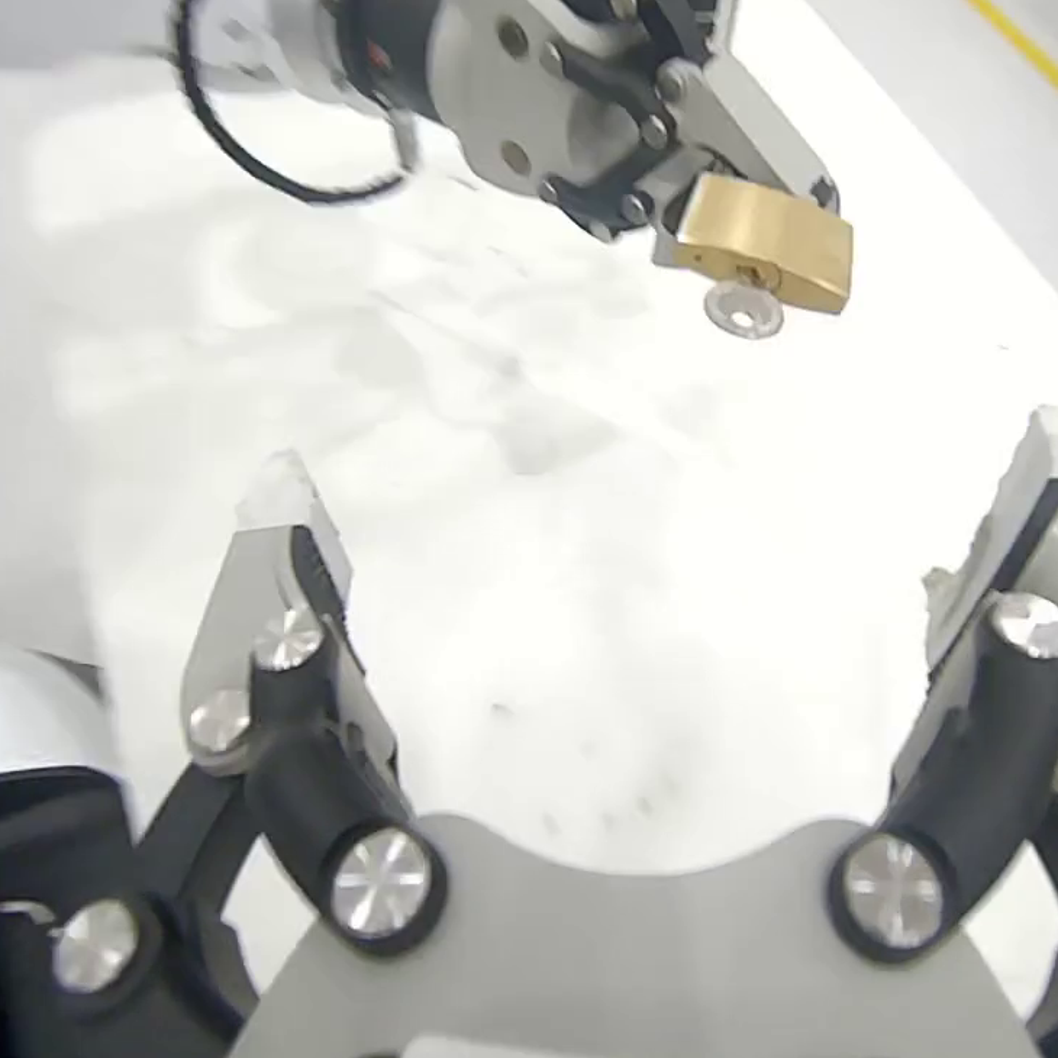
Taking its longest dimension, the brass lock measures about 1.8 in.
From the viewpoint of this photo, the brass lock is 7.0 in away.
